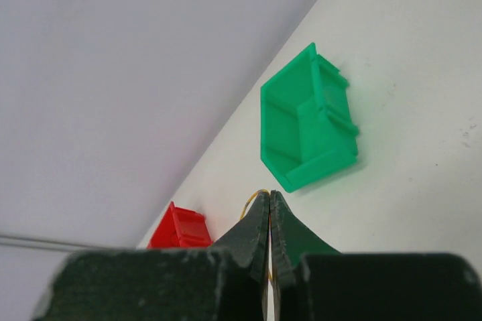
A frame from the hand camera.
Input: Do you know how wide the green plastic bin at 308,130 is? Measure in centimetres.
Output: Probably around 16 cm.
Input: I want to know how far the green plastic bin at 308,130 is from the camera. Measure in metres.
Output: Close to 0.48 m.
